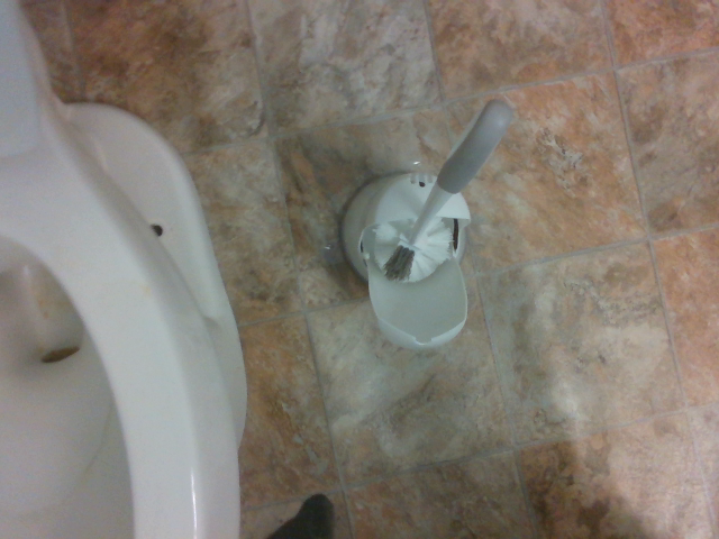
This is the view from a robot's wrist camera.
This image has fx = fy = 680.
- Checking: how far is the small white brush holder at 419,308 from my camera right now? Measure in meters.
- It's roughly 0.638 meters from the lens.
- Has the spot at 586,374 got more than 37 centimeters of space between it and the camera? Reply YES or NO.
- YES
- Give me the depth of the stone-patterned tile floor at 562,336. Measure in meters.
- It's roughly 0.768 meters from the lens.
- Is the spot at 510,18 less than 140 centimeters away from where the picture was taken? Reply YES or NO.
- YES
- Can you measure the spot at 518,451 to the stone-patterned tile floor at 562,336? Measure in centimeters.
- About 13.8 centimeters apart.
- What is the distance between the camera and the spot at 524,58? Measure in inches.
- Close to 30.6 inches.
